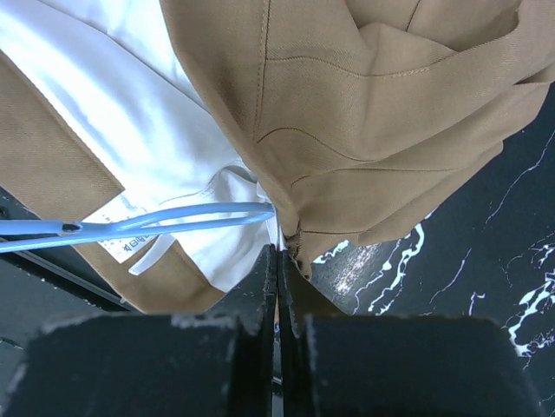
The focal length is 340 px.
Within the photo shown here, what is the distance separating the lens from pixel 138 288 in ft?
0.615

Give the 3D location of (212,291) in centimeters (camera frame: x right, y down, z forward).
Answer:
(-4.1, 4.7, 20.4)

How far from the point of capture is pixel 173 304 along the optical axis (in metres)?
0.194

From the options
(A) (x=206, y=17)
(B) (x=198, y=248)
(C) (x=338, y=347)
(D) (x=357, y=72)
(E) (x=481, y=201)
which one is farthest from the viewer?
(E) (x=481, y=201)

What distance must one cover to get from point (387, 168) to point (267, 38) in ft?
0.321

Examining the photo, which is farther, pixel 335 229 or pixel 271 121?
pixel 335 229

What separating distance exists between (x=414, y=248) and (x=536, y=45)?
6.02 inches

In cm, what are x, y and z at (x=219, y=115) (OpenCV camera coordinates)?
(-2.5, -3.9, 13.7)

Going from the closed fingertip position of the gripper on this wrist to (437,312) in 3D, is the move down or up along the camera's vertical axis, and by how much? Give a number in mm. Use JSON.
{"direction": "down", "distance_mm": 63}

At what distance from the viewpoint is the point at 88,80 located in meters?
0.150

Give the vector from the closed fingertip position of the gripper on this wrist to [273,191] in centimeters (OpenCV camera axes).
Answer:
(-0.1, -2.8, -0.6)

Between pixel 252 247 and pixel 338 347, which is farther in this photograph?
pixel 252 247

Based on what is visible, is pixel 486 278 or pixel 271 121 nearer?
pixel 271 121

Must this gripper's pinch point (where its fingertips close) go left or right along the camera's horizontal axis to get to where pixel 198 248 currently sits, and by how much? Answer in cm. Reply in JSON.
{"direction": "left", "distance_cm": 4.5}

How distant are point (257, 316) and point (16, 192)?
0.470 feet

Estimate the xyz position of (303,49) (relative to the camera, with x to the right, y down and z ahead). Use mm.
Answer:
(10, -72, 150)

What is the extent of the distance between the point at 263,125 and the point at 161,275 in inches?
4.01

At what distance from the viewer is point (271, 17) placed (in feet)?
0.462

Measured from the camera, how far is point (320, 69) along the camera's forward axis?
0.157m

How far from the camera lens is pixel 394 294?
27.3cm

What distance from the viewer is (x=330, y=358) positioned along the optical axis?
3.1 cm

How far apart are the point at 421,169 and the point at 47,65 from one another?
0.192m

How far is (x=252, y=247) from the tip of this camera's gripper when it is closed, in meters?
0.056

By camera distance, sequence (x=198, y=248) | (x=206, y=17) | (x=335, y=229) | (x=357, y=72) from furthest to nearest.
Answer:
(x=335, y=229) → (x=198, y=248) → (x=357, y=72) → (x=206, y=17)

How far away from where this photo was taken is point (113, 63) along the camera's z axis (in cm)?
15.6

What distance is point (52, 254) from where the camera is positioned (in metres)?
0.256

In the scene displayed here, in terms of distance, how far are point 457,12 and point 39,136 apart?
0.203 metres
